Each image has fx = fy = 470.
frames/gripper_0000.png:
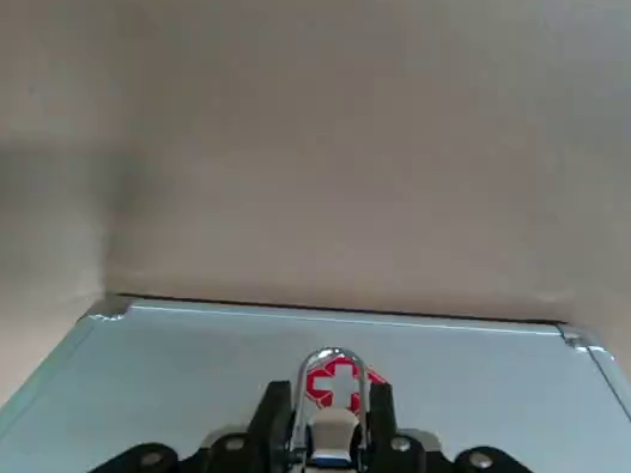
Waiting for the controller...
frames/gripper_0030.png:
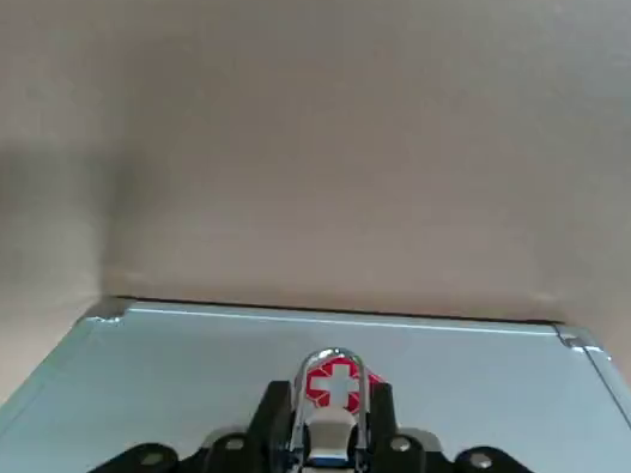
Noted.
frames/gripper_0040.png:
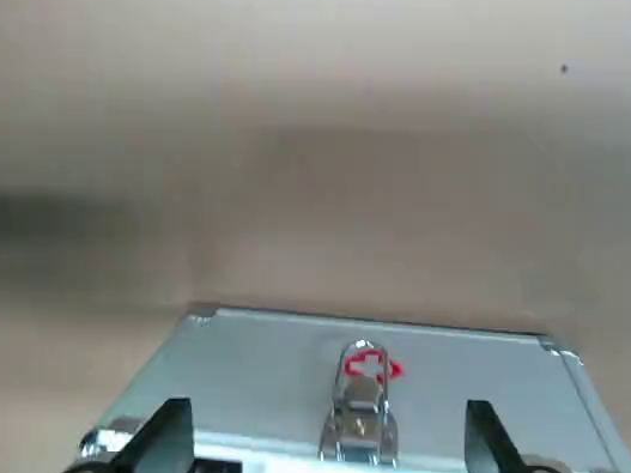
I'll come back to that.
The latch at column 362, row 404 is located 6 cm from the end effector's fingertips.
